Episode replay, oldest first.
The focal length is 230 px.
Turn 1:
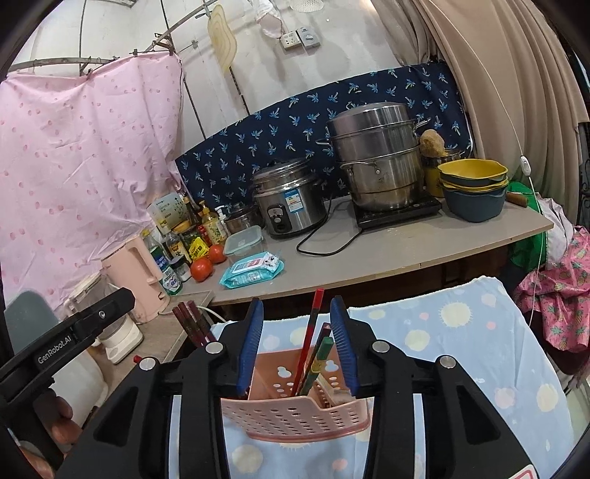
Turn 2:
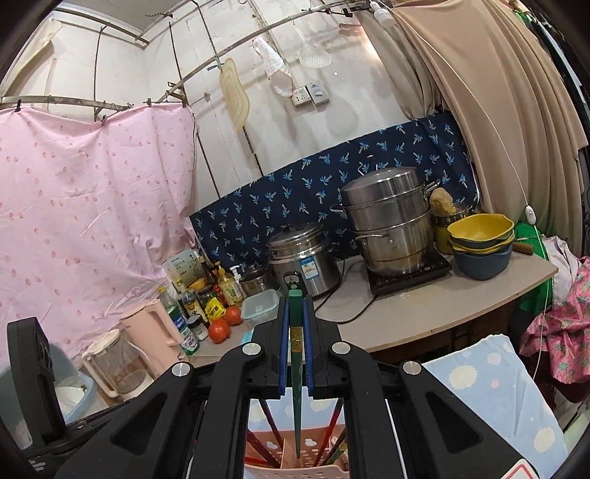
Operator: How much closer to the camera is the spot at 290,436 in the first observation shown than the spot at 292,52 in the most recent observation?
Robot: 66.9 cm
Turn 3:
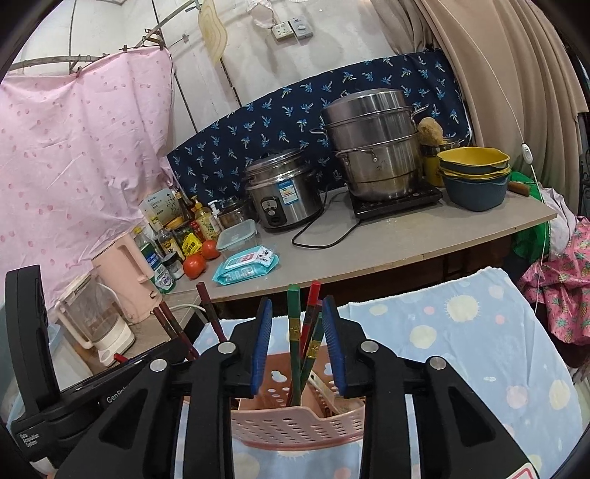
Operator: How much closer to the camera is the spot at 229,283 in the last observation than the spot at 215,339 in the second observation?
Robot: 13.5 cm
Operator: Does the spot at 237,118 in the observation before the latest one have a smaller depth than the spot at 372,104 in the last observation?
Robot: No
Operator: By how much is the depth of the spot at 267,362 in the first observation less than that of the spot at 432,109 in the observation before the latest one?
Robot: 52.9 cm
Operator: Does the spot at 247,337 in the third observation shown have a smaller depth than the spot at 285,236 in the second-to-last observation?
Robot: Yes
